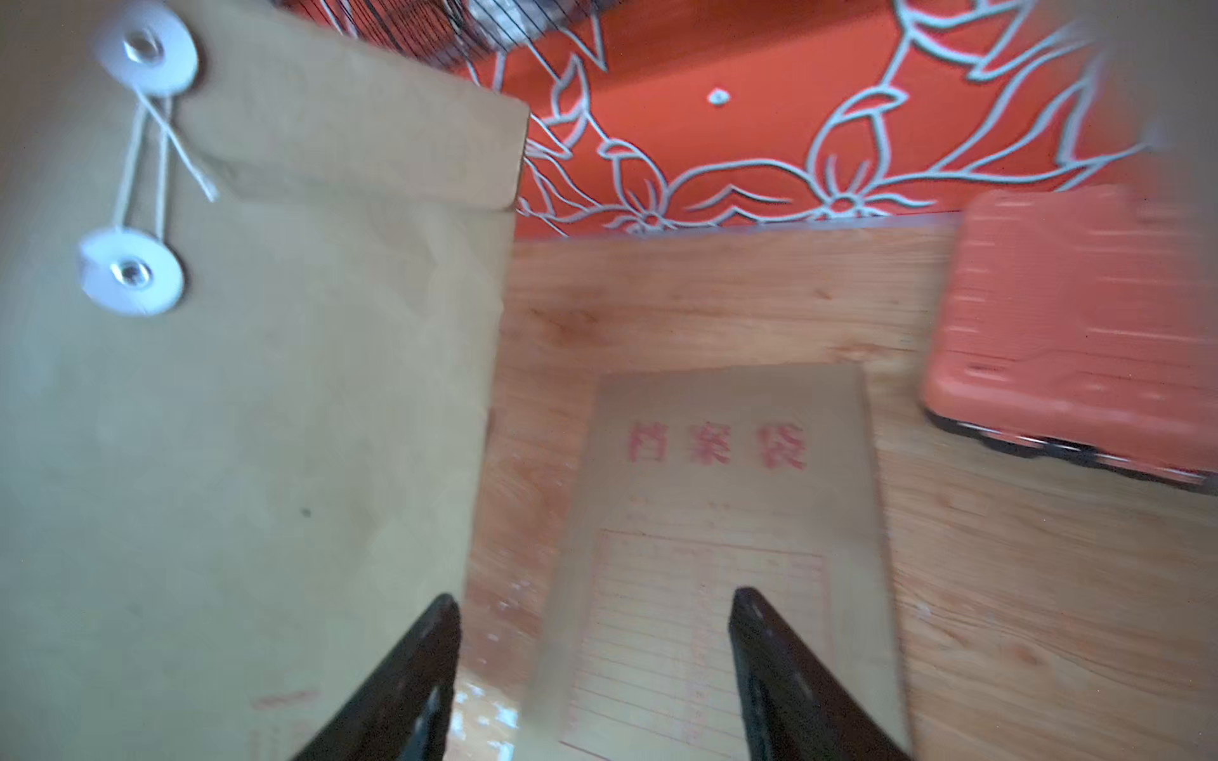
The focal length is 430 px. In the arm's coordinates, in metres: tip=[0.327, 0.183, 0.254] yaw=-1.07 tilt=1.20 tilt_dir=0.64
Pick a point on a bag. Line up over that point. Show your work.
Bag: at (264, 428)
Spot straight below the gripper: (733, 712)
Gap right in the image ≈ -0.120 m
Gap up in the image ≈ 0.061 m
Image right, in the arm's axes = (cos(yaw), sin(yaw)) = (cos(-1.07), sin(-1.07)) = (0.480, -0.877)
Image up, in the arm's axes = (-sin(yaw), cos(yaw)) = (0.877, 0.480)
Move = gap right × image right + gap up × image up = -0.120 × (0.480, -0.877) + 0.061 × (0.877, 0.480) = (-0.004, 0.135) m
Target = tip + move = (0.327, 0.183) + (-0.004, 0.135) = (0.323, 0.318) m
Distance to move = √((-0.004)² + 0.135²) = 0.135 m
Lined up before the move (within 0.02 m)? 0.135 ≥ 0.02, so no
